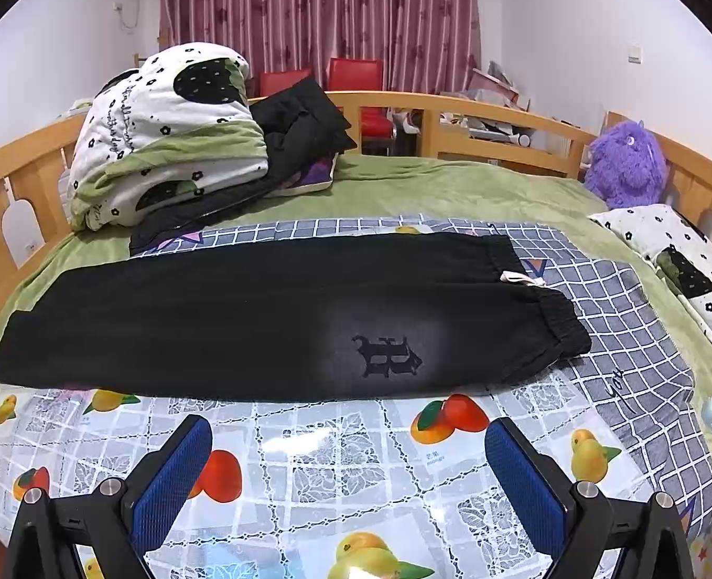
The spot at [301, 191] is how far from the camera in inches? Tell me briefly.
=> 30.9 inches.
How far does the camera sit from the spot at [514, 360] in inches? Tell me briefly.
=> Roughly 12.9 inches.
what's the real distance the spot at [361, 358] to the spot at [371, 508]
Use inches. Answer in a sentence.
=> It's about 6.0 inches.
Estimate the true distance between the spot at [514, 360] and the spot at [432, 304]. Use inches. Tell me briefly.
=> Straight line: 4.7 inches.
